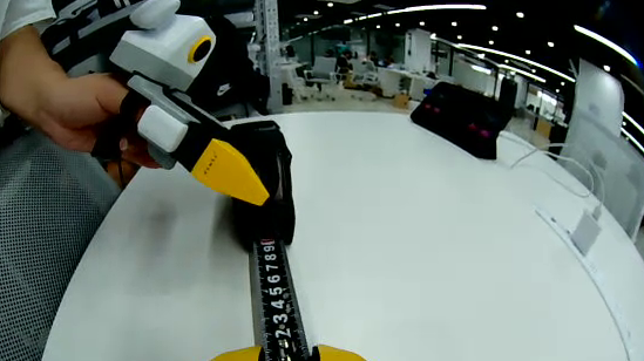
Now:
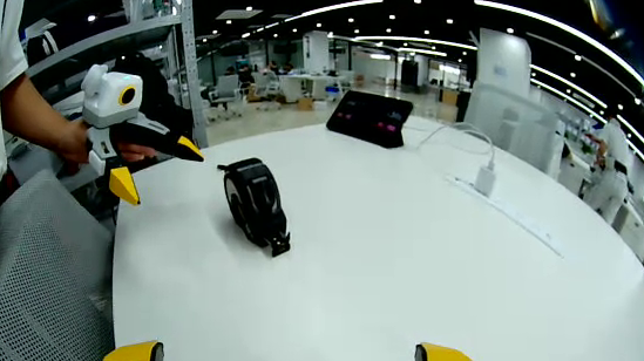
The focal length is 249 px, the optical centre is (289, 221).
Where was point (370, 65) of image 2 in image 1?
[470, 75]
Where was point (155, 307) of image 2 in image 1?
[99, 284]
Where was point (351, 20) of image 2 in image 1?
[454, 24]
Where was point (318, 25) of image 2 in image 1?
[421, 23]
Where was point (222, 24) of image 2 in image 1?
[323, 5]
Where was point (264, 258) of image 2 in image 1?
[245, 266]
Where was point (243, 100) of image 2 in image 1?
[339, 85]
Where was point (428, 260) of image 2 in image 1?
[491, 349]
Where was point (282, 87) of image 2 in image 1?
[379, 79]
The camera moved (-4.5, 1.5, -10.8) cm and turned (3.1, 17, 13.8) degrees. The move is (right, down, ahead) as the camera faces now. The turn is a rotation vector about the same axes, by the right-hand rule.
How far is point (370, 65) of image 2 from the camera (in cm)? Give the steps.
Match in image 1: (470, 75)
Lens distortion: too large to triangulate
Estimated depth ≈ 469.7 cm
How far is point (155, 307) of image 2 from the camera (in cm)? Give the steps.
Match in image 1: (99, 284)
Lens distortion: too large to triangulate
Estimated depth ≈ 21.2 cm
